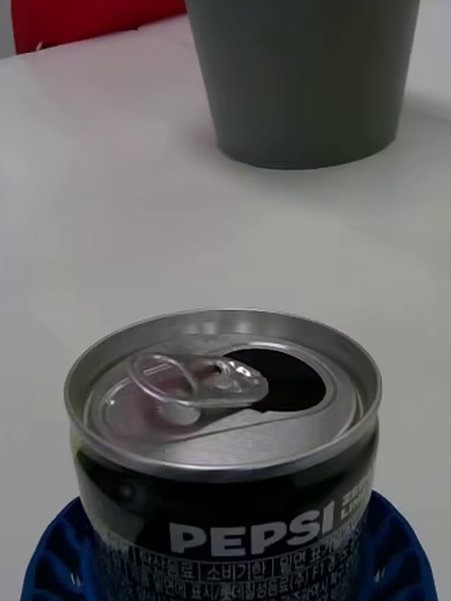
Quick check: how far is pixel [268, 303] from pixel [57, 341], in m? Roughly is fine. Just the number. 0.11
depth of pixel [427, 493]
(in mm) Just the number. 189
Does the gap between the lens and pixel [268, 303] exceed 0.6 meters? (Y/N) N
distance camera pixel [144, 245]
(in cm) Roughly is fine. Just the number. 35
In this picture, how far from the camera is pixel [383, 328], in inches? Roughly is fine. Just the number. 10
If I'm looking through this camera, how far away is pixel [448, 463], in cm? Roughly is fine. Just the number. 20
